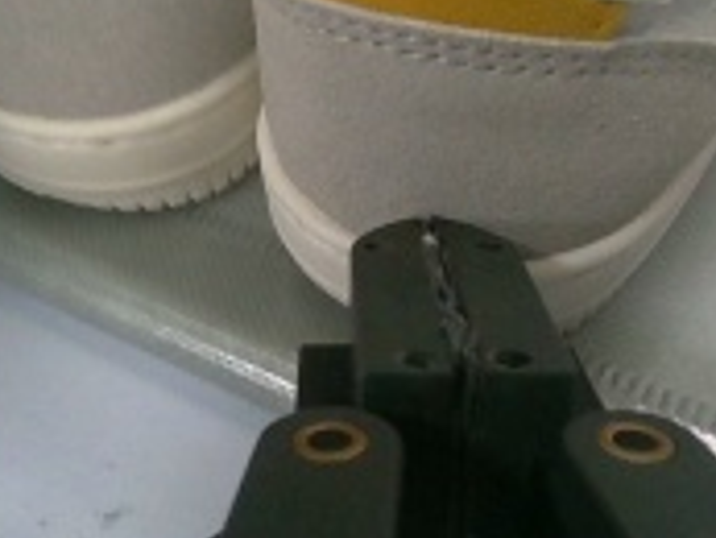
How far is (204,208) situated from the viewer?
15.0 cm

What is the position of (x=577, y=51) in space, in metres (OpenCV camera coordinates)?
(0.023, -0.023, 0.096)

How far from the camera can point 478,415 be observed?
74mm

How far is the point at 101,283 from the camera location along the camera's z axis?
14.3 cm

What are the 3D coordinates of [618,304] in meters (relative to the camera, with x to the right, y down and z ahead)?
(0.038, 0.005, 0.133)

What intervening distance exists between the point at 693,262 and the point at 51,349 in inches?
3.91

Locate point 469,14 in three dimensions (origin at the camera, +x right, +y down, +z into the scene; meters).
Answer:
(0.012, -0.027, 0.094)

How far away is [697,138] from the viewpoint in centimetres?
9.4

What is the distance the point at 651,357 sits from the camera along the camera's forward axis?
0.127 meters

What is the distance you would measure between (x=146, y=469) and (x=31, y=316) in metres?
0.035

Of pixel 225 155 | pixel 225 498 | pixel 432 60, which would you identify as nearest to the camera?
pixel 432 60

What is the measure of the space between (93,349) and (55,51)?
0.046m

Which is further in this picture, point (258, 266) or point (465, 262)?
point (258, 266)

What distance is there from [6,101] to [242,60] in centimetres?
3.7

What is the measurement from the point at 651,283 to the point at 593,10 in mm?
58

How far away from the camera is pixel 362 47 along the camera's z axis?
9.8 cm

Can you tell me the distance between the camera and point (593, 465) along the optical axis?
67 mm

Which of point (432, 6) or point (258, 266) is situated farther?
point (258, 266)

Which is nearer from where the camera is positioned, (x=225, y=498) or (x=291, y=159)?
(x=291, y=159)

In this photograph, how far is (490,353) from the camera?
7.5 cm

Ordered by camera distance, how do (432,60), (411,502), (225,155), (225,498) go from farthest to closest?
(225,155) → (225,498) → (432,60) → (411,502)

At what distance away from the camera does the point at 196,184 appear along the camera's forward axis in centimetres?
14.7

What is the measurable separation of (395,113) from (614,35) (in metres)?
0.023
